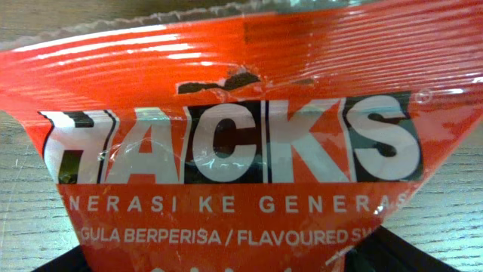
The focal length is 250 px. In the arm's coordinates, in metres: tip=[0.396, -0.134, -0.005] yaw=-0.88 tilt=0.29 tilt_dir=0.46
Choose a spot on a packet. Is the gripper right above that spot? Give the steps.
Packet: at (242, 127)
Where the gripper would land: (237, 216)
Gap right in the image ≈ 0.001 m
Gap up in the image ≈ 0.038 m
Image right, in the arm's axes = (cos(yaw), sin(yaw)) = (cos(-0.88), sin(-0.88)) = (0.637, -0.771)
Image up, in the arm's axes = (-sin(yaw), cos(yaw)) = (0.771, 0.637)
Move = gap right × image right + gap up × image up = 0.001 × (0.637, -0.771) + 0.038 × (0.771, 0.637) = (0.030, 0.023) m
New position = tip + move = (0.396, -0.134) + (0.030, 0.023) = (0.426, -0.111) m
Distance to move = √(0.030² + 0.023²) = 0.038 m
Lined up (within 0.02 m)? 0.038 ≥ 0.02, so no
